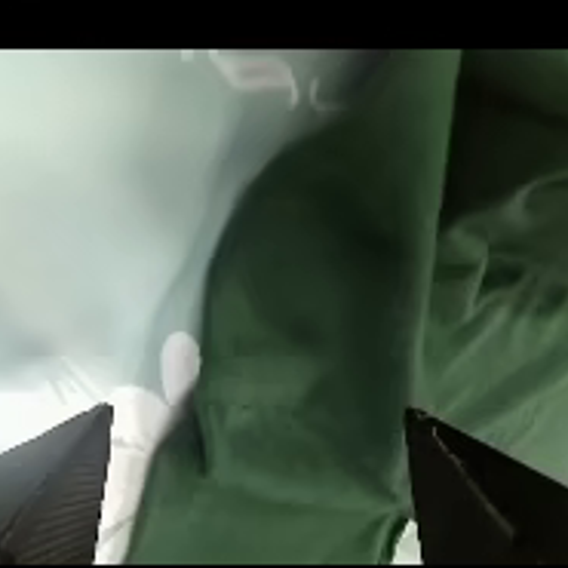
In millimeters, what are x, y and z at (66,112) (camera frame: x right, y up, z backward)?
(-43, 34, -147)

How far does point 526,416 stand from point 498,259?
162mm

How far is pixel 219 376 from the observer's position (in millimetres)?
216

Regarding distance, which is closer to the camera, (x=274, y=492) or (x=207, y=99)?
(x=207, y=99)

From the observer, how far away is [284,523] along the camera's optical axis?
0.900 feet

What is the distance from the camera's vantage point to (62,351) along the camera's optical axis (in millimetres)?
172

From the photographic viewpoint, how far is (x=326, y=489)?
25.6cm

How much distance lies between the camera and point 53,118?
14.5 cm

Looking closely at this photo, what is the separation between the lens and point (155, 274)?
18.2 centimetres

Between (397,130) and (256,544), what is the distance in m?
0.161

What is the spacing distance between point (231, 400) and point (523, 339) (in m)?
0.197

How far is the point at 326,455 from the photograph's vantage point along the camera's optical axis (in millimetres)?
248

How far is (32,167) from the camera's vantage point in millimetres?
147

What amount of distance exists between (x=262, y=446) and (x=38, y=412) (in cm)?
8.4

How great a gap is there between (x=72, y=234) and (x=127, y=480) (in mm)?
83

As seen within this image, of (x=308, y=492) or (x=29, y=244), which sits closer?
(x=29, y=244)

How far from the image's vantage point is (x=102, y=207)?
0.162 meters

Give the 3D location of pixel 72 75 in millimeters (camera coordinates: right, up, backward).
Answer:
(-41, 40, -144)

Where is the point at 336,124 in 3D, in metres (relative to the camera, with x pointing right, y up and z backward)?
(0.014, 0.043, -0.201)

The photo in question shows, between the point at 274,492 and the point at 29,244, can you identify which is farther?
the point at 274,492
